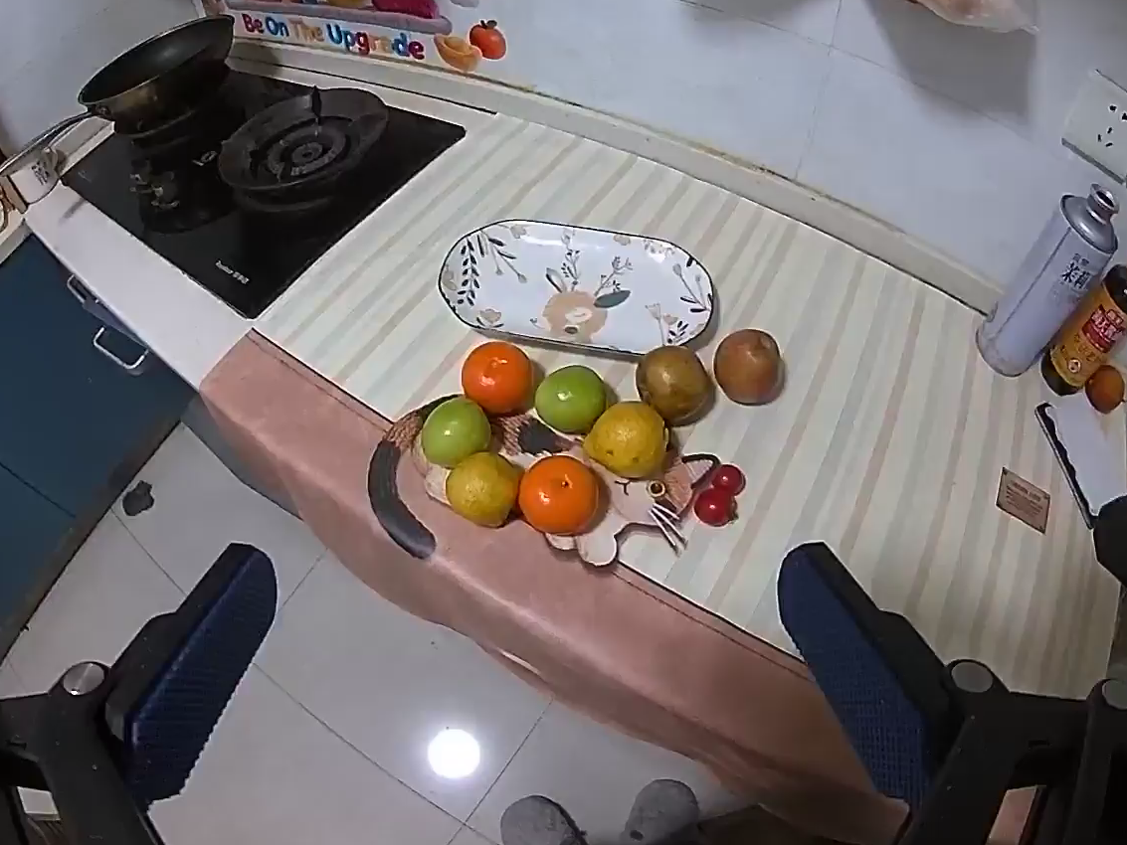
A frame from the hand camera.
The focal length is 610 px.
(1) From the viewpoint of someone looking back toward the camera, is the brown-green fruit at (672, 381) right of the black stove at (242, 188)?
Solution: no
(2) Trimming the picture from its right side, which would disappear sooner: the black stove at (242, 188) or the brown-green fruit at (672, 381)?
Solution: the brown-green fruit
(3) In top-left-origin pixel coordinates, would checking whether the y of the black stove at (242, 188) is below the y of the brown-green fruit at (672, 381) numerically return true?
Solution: yes
